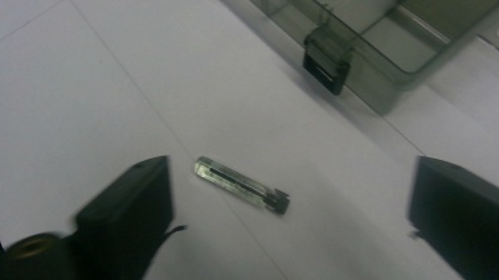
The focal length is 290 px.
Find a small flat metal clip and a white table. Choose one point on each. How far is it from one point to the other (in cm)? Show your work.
Small flat metal clip: pixel (244, 182), depth ≈ 14.9 cm
White table: pixel (64, 99), depth ≈ 18.0 cm
Gap across the image ≈ 12.6 cm
Depth gap = 18.0 - 14.9 = 3.1 cm
Distance = sqrt(gap across the image^2 + depth gap^2) = sqrt(12.6^2 + 3.1^2) = 13.0 cm
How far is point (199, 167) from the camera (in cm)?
15.5
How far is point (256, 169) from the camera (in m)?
0.153
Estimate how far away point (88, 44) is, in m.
0.192
